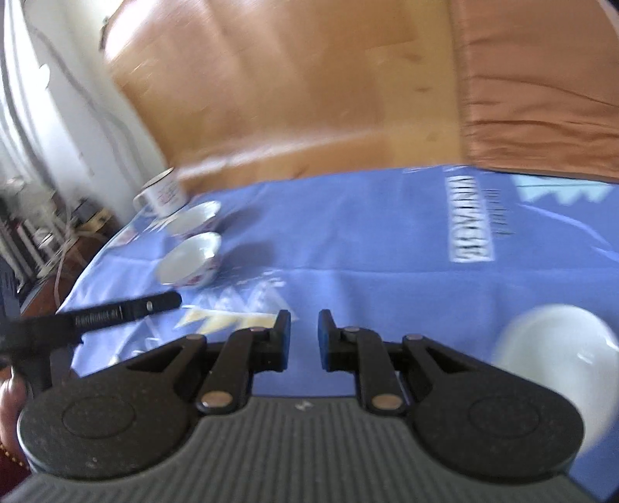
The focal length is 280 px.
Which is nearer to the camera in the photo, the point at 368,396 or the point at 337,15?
the point at 368,396

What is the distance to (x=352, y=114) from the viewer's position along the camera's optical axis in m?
0.44

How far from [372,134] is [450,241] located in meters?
0.27

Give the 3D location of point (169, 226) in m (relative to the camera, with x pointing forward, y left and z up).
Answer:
(0.425, 0.209, 0.034)

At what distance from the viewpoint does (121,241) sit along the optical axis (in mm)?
567

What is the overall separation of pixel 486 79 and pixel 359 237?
30.6cm

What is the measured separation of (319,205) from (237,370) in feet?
1.10

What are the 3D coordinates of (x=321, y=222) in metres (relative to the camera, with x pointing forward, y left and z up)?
(0.353, -0.025, 0.031)

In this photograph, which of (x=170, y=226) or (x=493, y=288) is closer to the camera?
(x=493, y=288)

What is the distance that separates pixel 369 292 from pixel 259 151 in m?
0.43

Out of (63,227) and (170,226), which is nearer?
(170,226)

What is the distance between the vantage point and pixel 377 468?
3.6 cm

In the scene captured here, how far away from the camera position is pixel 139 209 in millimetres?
604

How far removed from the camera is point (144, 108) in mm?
587

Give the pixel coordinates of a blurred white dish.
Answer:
(560, 355)

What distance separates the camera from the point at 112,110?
0.64 metres

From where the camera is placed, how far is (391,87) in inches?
15.14

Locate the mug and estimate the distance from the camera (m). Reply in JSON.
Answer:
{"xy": [162, 195], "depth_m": 0.568}

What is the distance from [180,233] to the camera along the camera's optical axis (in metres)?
0.39
